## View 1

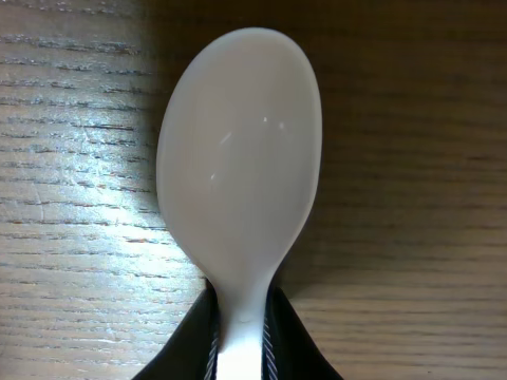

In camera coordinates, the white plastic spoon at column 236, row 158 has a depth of 2.7 inches.
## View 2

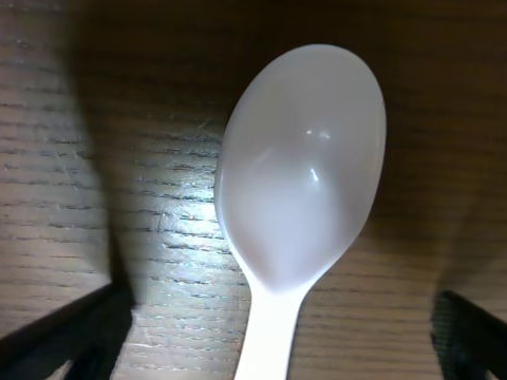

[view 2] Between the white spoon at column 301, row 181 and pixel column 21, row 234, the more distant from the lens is pixel column 21, row 234.
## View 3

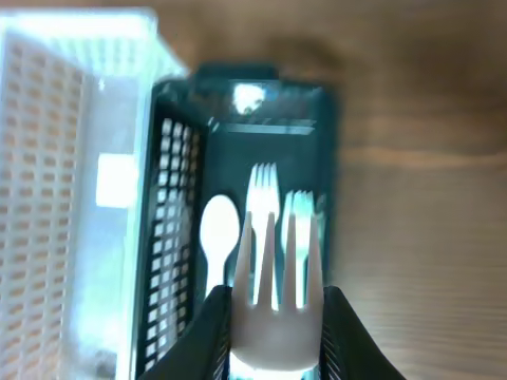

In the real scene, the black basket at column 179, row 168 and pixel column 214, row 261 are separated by 3.3 inches, point to point.
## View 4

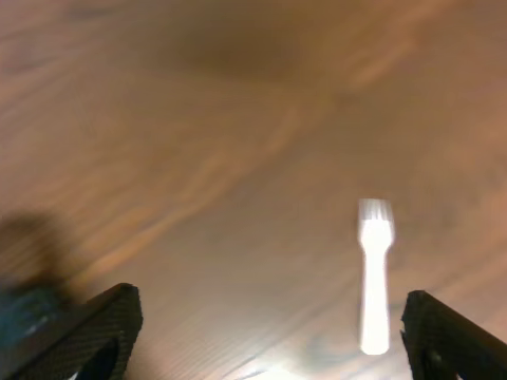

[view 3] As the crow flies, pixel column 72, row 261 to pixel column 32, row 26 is 7.9 inches.
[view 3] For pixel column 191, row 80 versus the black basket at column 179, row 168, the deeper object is the black basket at column 179, row 168.
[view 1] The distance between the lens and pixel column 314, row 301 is 4.0 inches.
